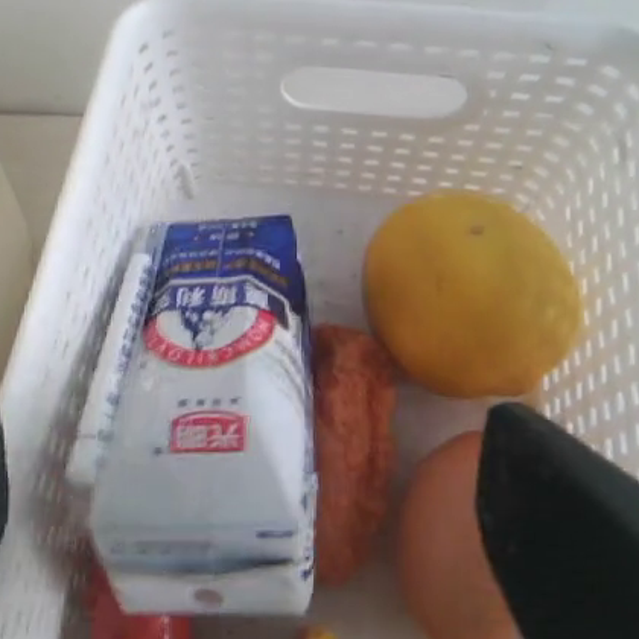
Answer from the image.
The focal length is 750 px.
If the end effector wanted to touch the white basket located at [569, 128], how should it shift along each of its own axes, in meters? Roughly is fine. 0.09 m right; 0.03 m up; 0.11 m forward
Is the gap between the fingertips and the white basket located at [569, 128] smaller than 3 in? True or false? False
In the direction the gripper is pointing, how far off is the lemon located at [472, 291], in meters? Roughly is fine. Approximately 0.08 m
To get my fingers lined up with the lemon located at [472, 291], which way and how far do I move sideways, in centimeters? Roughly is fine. 6 cm right
